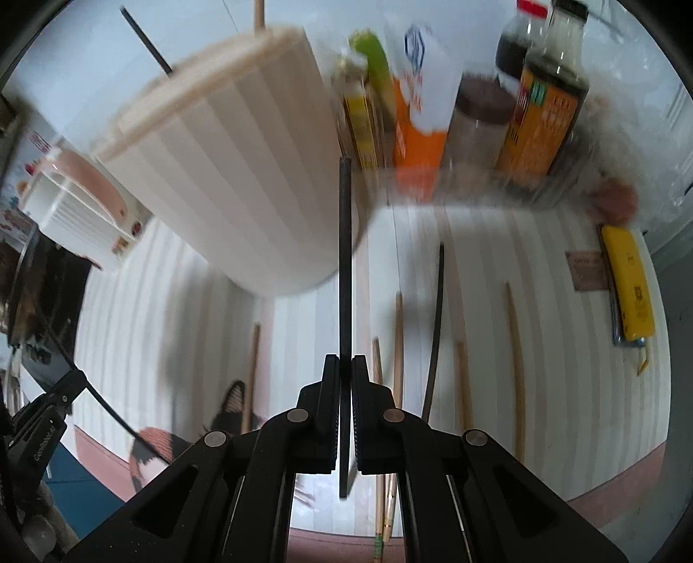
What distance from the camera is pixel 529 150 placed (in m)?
0.188

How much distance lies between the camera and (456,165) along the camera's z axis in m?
0.217

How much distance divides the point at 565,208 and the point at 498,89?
0.590 ft

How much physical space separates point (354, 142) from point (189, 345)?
260 millimetres

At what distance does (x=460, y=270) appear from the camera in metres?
0.244

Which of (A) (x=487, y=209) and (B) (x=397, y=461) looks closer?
(B) (x=397, y=461)

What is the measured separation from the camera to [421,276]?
248 mm

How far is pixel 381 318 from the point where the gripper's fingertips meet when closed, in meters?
0.117

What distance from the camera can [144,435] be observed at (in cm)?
21.7

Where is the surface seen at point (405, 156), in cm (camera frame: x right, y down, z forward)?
(5.3, -12.8, 22.1)

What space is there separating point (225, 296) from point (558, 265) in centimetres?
35.9

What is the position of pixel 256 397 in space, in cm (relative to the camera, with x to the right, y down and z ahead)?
(-8.2, 9.2, 21.9)

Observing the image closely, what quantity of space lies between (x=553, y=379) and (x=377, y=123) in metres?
0.294

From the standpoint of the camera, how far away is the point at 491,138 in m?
0.180

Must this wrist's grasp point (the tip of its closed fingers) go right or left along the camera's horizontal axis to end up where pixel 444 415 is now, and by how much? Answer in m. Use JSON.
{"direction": "right", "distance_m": 0.082}

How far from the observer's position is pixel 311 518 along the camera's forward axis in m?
0.174

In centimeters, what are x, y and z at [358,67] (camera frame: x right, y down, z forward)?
(0.9, -19.4, 16.6)

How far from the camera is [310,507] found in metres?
0.177

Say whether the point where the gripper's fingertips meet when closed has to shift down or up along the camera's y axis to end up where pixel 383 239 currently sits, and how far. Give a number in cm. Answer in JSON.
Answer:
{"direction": "up", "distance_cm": 9.3}

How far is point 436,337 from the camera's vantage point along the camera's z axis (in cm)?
22.8

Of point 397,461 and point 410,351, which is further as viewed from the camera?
point 410,351

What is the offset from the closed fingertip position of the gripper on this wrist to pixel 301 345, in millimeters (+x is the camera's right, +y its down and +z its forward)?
(-42, 7, 97)

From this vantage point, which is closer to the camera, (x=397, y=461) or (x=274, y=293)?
(x=397, y=461)

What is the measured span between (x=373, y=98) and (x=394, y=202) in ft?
0.379

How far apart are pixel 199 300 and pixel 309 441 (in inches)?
9.50
